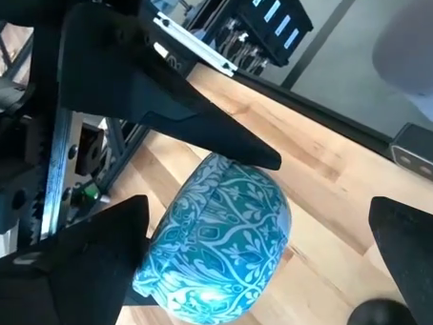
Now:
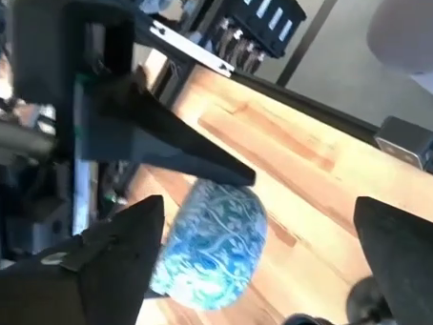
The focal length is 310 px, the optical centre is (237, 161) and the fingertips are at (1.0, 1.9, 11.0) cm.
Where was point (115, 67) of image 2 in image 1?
[118, 5]
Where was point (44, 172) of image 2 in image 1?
[9, 123]
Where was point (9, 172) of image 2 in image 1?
out of view
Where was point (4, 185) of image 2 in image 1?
out of view
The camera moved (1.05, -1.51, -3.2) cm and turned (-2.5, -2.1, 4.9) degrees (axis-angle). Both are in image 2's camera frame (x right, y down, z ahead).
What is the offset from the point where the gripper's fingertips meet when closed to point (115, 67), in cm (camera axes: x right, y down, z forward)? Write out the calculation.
In image 1: (118, 5)
Lens distortion: small
Corrected for the turn = (118, 5) rotated by (2.5, 2.1, -4.9) degrees = (115, 1)
Disparity in y = 1 - 67 = -66 px
Pixels from centre = 1 - 161 = -160 px
Depth = (focal length * move down - pixels from centre * move ahead) / disparity = (310 * (-1.51) - (-160) * (-3.2)) / (-66) = (-468.1 - 512) / (-66) = -980.1 / (-66) = 14.8 cm
Right of the camera = (x - centre x) * depth / focal length = (115 - 237) * 14.8 / 310 = -5.8 cm
Down from the camera = (y - centre y) * depth / focal length = (67 - 161) * 14.8 / 310 = -4.5 cm
Offset = (right, down, depth) - fingertips = (-5.8, -4.5, 14.8) - (1.0, 1.9, 11.0) = (-6.8, -6.4, 3.8) cm
If I closed now, would that point be between the fingertips? no
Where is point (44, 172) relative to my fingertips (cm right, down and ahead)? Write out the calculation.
In image 1: (9, 123)
Lens distortion: small
Corrected for the turn = (9, 123) rotated by (2.5, 2.1, -4.9) degrees = (22, 129)
Disparity in y = 129 - 172 = -43 px
Pixels from centre = 129 - 161 = -32 px
Depth = (focal length * move down - pixels from centre * move ahead) / disparity = (310 * (-1.51) - (-32) * (-3.2)) / (-43) = (-468.1 - 102.4) / (-43) = -570.5 / (-43) = 13.3 cm
Right of the camera = (x - centre x) * depth / focal length = (44 - 237) * 13.3 / 310 = -8.3 cm
Down from the camera = (y - centre y) * depth / focal length = (172 - 161) * 13.3 / 310 = 0.5 cm
Offset = (right, down, depth) - fingertips = (-8.3, 0.5, 13.3) - (1.0, 1.9, 11.0) = (-9.3, -1.4, 2.3) cm
If I closed now, would that point be between the fingertips? no
